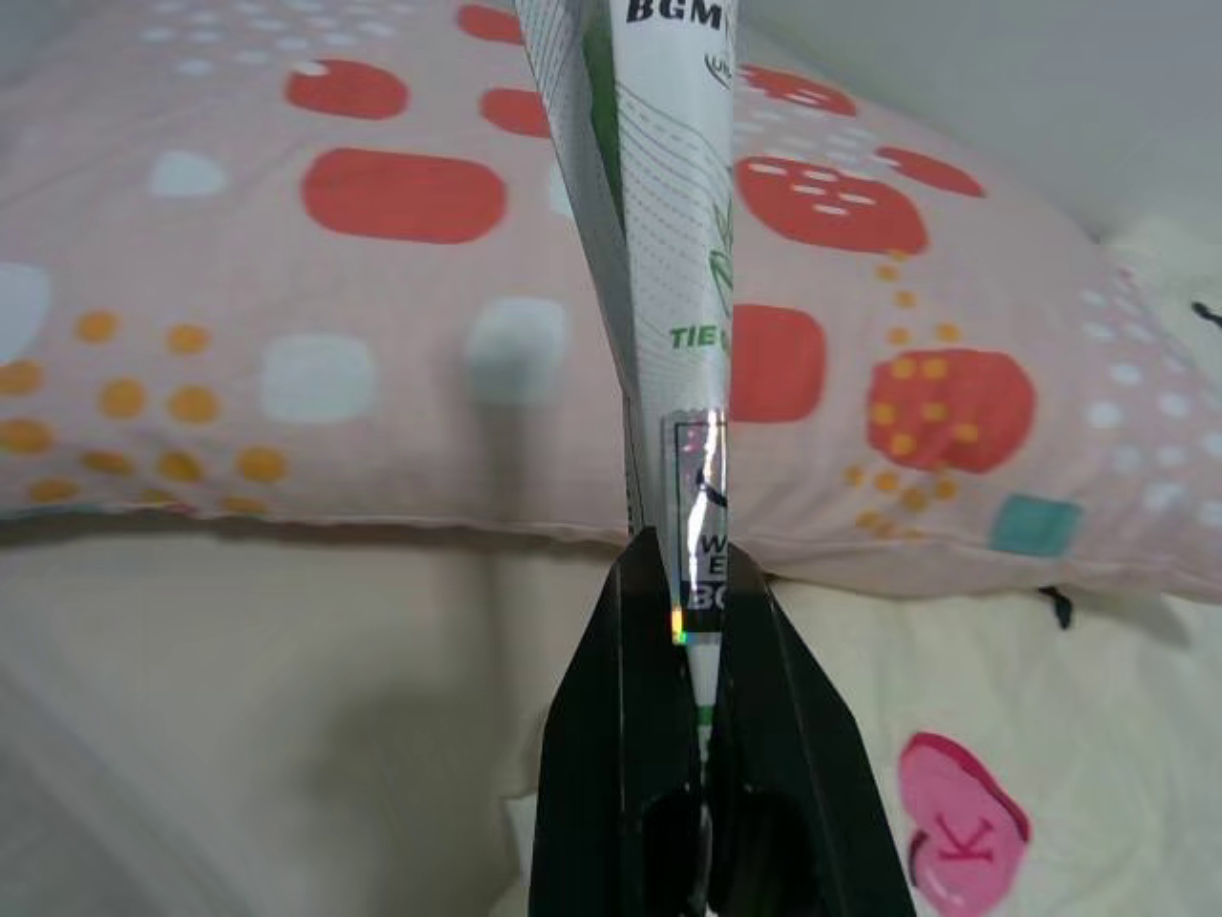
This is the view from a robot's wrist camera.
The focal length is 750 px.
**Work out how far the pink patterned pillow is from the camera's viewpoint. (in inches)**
10.6

